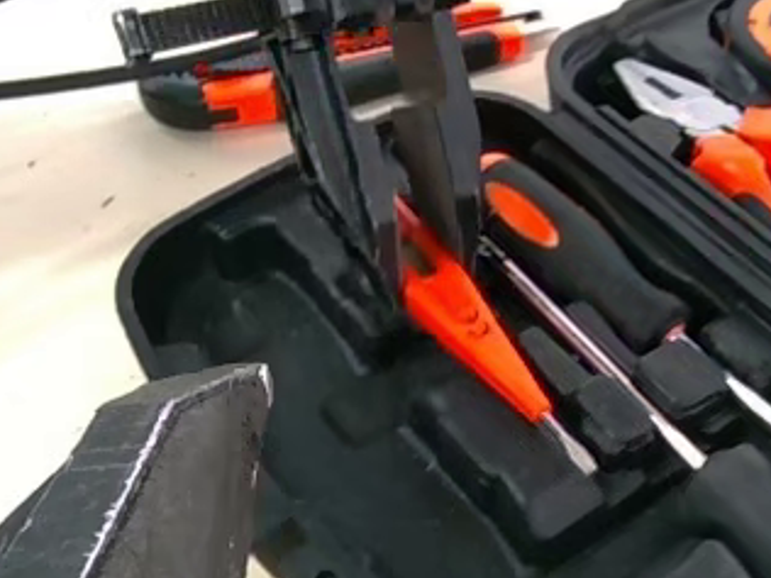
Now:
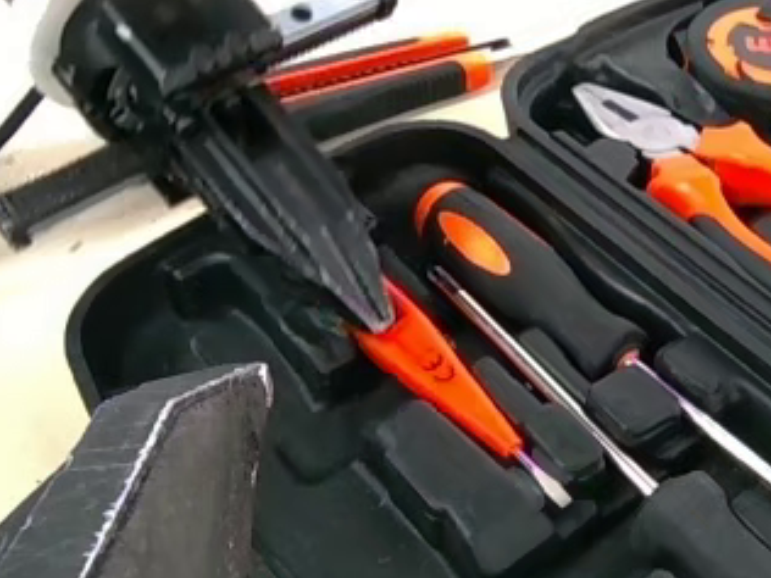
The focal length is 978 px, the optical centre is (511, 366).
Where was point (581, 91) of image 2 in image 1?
[623, 67]
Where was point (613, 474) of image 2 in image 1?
[661, 446]
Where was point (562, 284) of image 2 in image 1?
[608, 257]
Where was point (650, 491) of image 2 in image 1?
[698, 463]
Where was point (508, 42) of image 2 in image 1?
[541, 15]
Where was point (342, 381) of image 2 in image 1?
[389, 346]
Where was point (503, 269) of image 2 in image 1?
[551, 241]
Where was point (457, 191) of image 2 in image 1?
[503, 162]
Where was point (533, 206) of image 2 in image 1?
[577, 179]
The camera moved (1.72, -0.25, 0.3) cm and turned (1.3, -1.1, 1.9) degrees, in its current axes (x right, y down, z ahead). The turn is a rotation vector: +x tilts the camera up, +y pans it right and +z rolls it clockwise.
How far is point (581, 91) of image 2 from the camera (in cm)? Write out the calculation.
Same point in image 1: (623, 67)
Lens distortion: small
With the camera's turn undone = (623, 67) rotated by (-1.3, 1.1, -1.9) degrees = (632, 87)
Shift in x = 632 - 581 = 51 px
Pixels from centre = 632 - 511 = 121 px
Depth = (focal length · move right - pixels from centre · move ahead) / shift = (978 · 1.72 - 121 · 0.3) / 51 = (1682.16 - 36.3) / 51 = 1645.86 / 51 = 32.3 cm
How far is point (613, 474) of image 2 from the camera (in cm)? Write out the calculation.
Same point in image 1: (661, 446)
Lens distortion: small
With the camera's turn undone = (661, 446) rotated by (-1.3, 1.1, -1.9) degrees = (684, 463)
Shift in x = 684 - 613 = 71 px
Pixels from centre = 684 - 511 = 173 px
Depth = (focal length · move right - pixels from centre · move ahead) / shift = (978 · 1.72 - 173 · 0.3) / 71 = (1682.16 - 51.9) / 71 = 1630.26 / 71 = 23.0 cm
